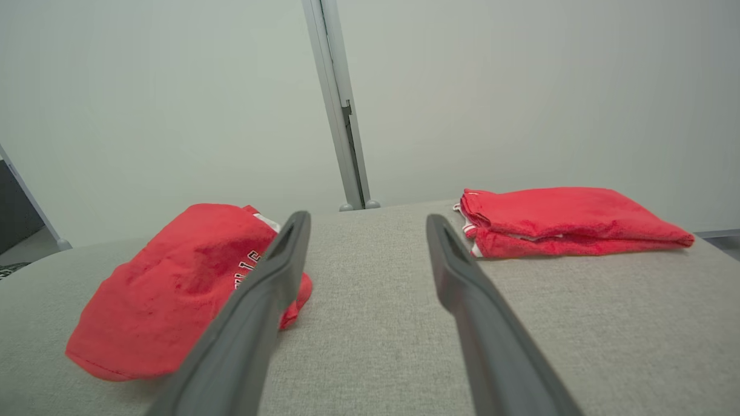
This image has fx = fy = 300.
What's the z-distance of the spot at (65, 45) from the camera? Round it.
65 centimeters
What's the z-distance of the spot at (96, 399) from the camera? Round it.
23 centimeters
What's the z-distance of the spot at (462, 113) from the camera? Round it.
64 centimeters
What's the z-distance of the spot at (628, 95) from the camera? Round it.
59 centimeters
